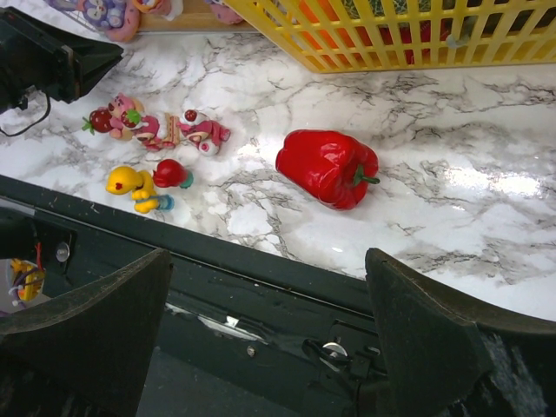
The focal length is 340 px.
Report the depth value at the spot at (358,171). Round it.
12 in
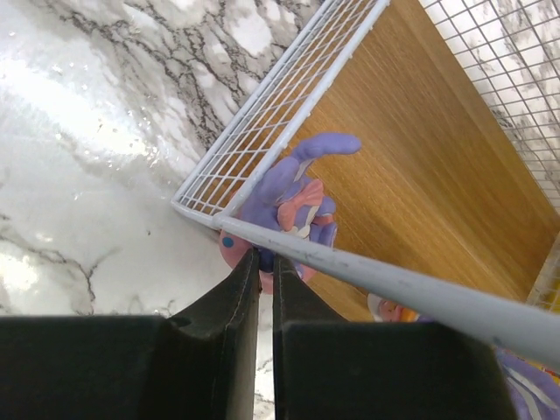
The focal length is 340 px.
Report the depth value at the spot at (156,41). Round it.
6 in
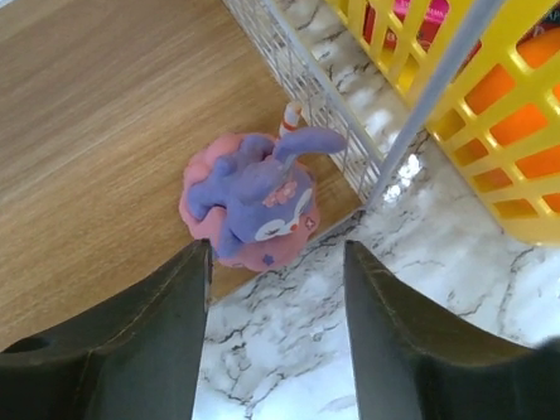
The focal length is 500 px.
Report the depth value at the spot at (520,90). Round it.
5 in
